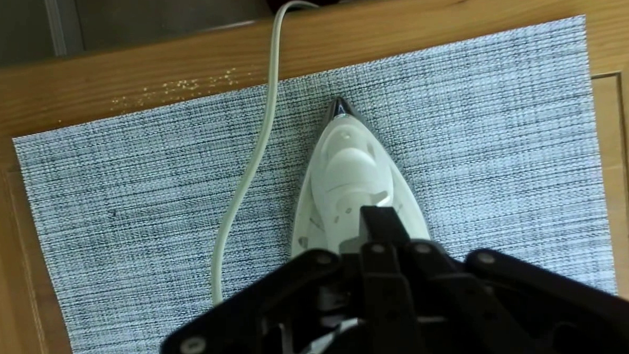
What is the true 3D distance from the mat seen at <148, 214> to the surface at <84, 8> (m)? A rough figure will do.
roughly 0.85 metres

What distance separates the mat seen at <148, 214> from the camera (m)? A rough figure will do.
About 0.31 metres.

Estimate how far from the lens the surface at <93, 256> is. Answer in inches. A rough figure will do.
13 inches or so.

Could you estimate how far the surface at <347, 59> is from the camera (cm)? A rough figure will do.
Looks like 28 centimetres.

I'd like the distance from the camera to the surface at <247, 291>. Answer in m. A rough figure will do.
Roughly 0.10 metres from the viewpoint.

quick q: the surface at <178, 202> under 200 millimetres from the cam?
No.

